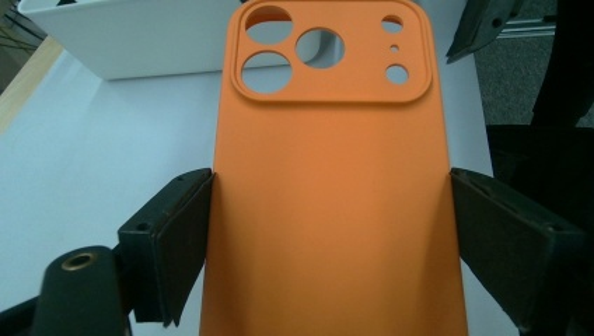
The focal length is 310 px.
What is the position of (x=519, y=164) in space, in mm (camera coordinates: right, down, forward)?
(244, -4, 332)

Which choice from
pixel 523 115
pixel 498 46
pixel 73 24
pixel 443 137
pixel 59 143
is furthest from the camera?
pixel 498 46

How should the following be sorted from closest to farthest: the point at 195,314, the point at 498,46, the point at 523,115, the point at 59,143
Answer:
the point at 195,314, the point at 59,143, the point at 523,115, the point at 498,46

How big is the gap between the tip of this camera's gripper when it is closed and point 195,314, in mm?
156

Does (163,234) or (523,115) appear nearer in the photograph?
(163,234)

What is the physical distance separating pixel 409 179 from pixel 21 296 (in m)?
0.316

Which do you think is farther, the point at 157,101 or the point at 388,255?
the point at 157,101

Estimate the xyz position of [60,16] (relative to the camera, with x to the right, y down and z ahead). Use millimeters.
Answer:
(-212, -137, 271)

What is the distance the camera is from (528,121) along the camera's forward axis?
83.3 cm

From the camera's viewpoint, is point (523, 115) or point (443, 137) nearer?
point (443, 137)

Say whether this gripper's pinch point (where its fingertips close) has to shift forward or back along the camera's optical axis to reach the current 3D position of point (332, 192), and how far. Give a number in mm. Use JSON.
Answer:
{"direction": "back", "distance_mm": 28}

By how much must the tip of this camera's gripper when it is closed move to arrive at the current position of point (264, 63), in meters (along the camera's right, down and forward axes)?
(-0.043, -0.111, 0.187)

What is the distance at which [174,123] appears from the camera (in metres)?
0.300

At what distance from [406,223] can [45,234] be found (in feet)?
1.046

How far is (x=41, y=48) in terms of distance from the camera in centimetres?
44.6

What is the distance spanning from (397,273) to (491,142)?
1.249ft

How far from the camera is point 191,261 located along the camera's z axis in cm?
7.5

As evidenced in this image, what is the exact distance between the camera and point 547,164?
31.3cm

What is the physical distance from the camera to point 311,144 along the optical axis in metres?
0.089

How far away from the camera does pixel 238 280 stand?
79 millimetres

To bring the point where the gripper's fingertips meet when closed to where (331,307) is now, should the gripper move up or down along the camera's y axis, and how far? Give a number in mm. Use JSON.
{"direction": "down", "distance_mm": 28}

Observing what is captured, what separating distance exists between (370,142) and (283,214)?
0.033m

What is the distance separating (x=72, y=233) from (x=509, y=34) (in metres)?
1.229

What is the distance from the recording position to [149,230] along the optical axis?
59 millimetres

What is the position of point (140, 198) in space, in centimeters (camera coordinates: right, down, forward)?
(-13.8, 2.6, 26.6)

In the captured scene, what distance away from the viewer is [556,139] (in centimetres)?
36.5

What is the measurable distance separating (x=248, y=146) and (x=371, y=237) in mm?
43
